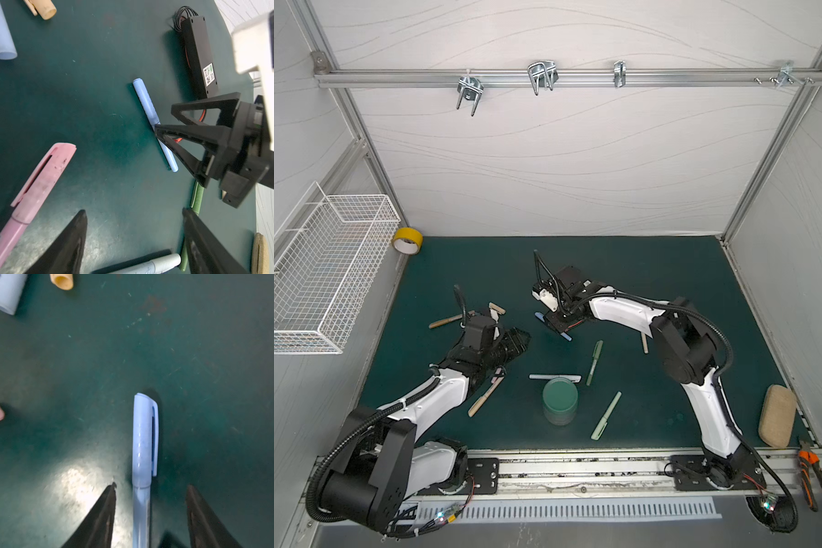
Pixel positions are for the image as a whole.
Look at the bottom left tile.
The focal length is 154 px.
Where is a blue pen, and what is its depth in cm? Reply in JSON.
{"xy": [141, 510], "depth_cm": 10.3}
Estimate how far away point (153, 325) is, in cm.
11.9
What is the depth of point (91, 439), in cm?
11.6
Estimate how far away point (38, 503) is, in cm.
11.5
